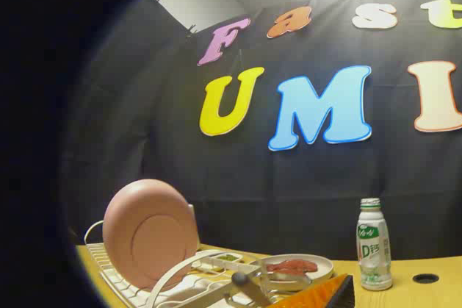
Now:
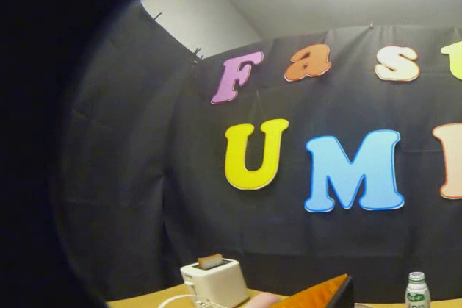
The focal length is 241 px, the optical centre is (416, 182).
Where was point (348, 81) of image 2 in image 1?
[325, 32]
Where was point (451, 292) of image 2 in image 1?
[426, 249]
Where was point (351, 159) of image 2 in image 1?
[320, 95]
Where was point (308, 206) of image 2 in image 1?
[272, 145]
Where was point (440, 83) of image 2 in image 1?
[418, 30]
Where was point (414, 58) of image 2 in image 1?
[393, 12]
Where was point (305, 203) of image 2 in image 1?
[269, 143]
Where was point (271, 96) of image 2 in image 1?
[252, 52]
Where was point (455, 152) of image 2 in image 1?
[431, 86]
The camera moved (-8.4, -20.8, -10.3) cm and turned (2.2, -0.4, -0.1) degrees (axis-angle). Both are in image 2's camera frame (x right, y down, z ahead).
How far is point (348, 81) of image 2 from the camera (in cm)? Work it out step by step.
Same point in image 1: (325, 32)
Lens distortion: too large to triangulate
Depth ≈ 90.3 cm
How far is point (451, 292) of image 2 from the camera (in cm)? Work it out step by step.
Same point in image 1: (426, 249)
Lens distortion: too large to triangulate
Depth ≈ 75.1 cm
